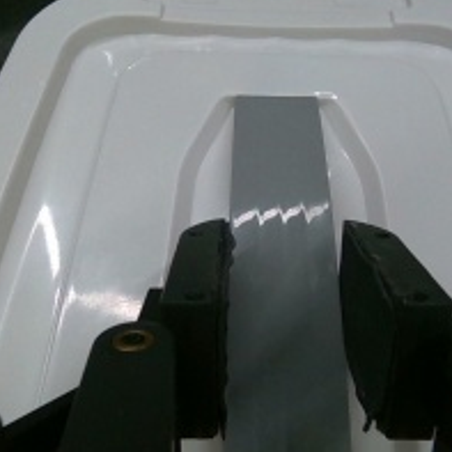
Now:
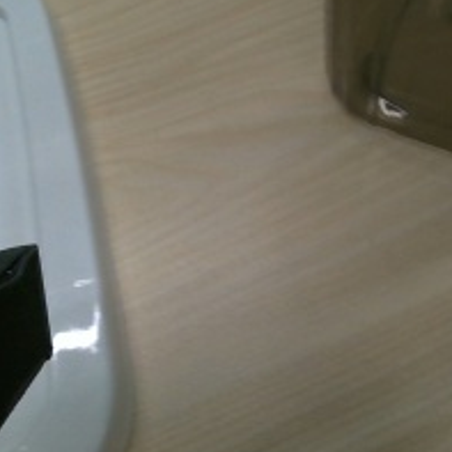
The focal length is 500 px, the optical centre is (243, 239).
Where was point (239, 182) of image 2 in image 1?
out of view
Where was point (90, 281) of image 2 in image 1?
out of view
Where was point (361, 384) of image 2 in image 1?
out of view
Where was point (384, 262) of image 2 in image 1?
out of view
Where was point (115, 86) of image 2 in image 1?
out of view
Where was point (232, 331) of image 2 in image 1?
out of view
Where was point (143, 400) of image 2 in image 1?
out of view
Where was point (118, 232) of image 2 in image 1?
out of view
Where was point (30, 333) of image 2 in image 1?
on the gripper
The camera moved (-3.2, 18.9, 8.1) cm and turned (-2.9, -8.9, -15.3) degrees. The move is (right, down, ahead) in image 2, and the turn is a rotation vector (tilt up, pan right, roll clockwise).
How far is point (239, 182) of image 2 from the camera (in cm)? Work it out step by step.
Match in image 1: out of view, so can't triangulate
Depth by eye ≈ 18.1 cm
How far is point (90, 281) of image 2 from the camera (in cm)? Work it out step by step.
Match in image 1: out of view, so can't triangulate
Depth by eye ≈ 15.5 cm
